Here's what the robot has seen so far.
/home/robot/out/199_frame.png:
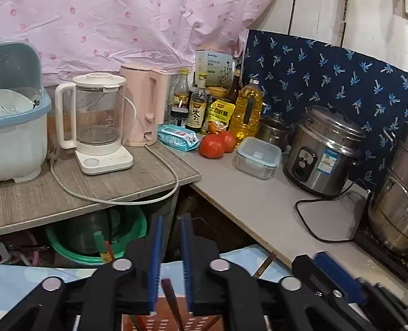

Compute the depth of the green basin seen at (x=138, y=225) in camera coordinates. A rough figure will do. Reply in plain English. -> From where the picture was taken, the green basin seen at (x=138, y=225) is about 74 centimetres away.
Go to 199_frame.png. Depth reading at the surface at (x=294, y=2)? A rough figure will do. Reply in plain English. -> The distance between the lens and the surface at (x=294, y=2) is 89 centimetres.
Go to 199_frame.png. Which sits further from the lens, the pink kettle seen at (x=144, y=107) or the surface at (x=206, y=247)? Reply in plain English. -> Depth comparison of the surface at (x=206, y=247) and the pink kettle seen at (x=144, y=107): the farther is the pink kettle seen at (x=144, y=107).
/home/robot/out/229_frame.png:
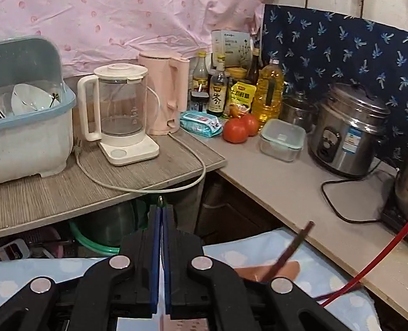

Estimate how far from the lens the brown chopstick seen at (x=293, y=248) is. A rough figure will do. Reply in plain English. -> The distance from the camera to the brown chopstick seen at (x=293, y=248) is 30 centimetres.
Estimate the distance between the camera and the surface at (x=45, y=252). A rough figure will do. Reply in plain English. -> The depth of the surface at (x=45, y=252) is 65 centimetres.
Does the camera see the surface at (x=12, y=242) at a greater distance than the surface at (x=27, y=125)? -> yes
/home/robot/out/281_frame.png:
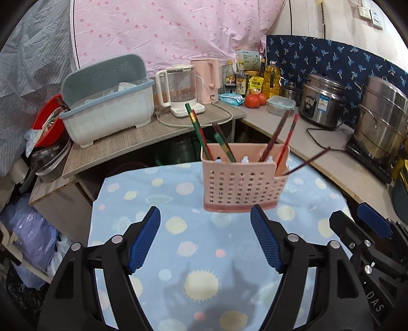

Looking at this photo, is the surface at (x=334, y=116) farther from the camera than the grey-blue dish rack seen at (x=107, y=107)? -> yes
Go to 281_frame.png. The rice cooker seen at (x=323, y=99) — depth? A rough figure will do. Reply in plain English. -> The depth of the rice cooker seen at (x=323, y=99) is 53 centimetres.
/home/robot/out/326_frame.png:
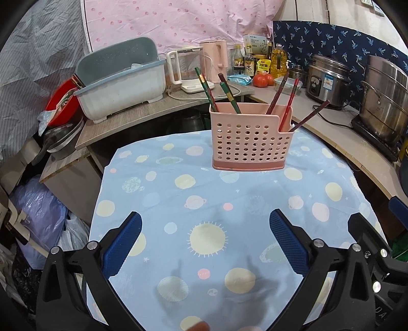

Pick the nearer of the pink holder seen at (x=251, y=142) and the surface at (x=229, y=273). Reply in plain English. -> When the pink holder seen at (x=251, y=142) and the surface at (x=229, y=273) are compared by distance to the camera, the closer is the surface at (x=229, y=273).
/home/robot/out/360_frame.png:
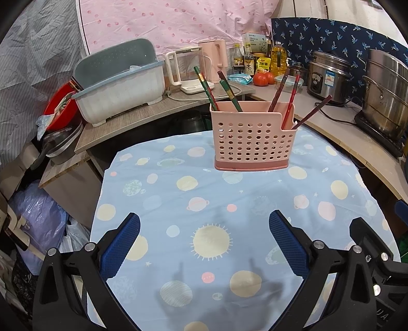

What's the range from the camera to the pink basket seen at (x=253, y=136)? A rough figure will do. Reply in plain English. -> The pink basket seen at (x=253, y=136) has a depth from the camera of 30 centimetres.
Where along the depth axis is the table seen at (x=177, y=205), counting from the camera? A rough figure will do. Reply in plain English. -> Looking through the camera, the table seen at (x=177, y=205) is about 31 centimetres away.
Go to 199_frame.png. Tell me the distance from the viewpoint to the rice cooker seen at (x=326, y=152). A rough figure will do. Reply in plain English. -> The camera sees the rice cooker seen at (x=326, y=152) at a depth of 64 centimetres.
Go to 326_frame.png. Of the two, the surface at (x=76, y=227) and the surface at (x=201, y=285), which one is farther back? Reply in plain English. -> Of the surface at (x=76, y=227) and the surface at (x=201, y=285), the one farther from the camera is the surface at (x=76, y=227).
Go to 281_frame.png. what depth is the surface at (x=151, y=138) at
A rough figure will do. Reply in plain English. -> The estimated depth of the surface at (x=151, y=138) from the camera is 52 centimetres.
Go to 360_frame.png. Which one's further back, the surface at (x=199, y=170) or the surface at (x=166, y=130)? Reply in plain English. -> For the surface at (x=199, y=170) versus the surface at (x=166, y=130), the deeper object is the surface at (x=166, y=130).
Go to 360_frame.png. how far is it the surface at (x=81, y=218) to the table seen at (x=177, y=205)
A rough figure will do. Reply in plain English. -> The real-world distance between the surface at (x=81, y=218) and the table seen at (x=177, y=205) is approximately 78 centimetres.
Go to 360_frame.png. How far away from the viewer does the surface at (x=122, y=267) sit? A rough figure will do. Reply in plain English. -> The surface at (x=122, y=267) is at a depth of 21 centimetres.
